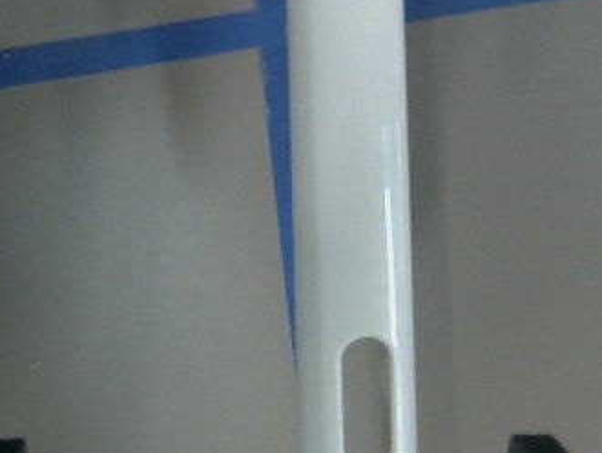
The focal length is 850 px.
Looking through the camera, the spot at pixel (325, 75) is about 7.1 in away.
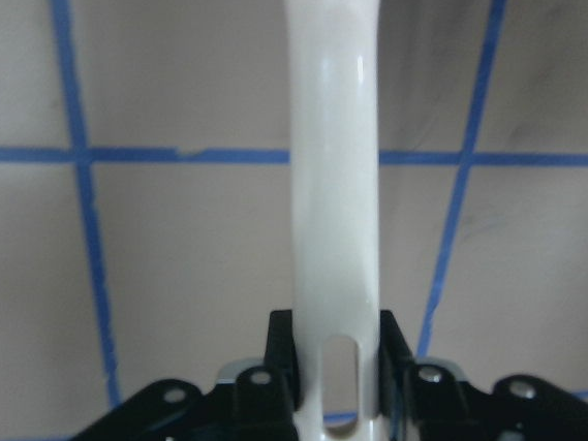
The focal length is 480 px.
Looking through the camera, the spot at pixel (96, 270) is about 12.5 in away.
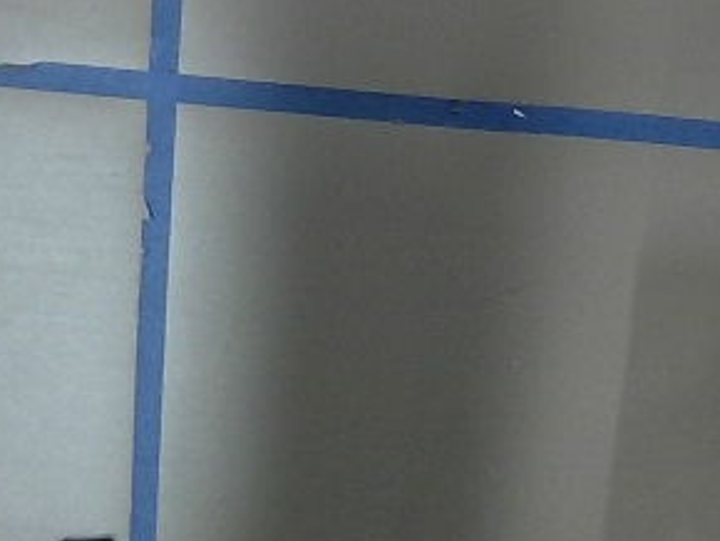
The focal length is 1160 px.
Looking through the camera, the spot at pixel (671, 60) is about 15.7 in away.
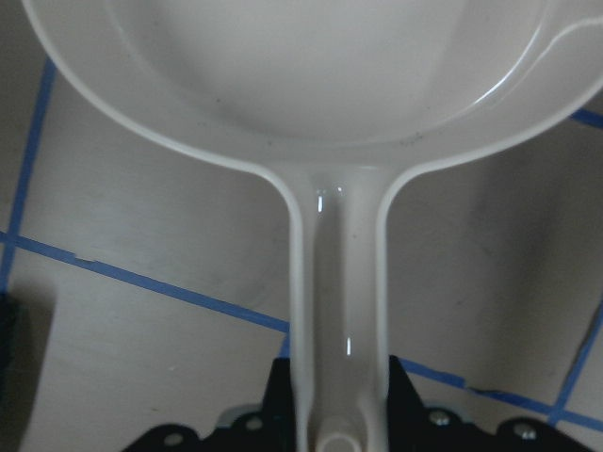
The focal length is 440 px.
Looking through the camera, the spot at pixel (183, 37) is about 7.8 in away.
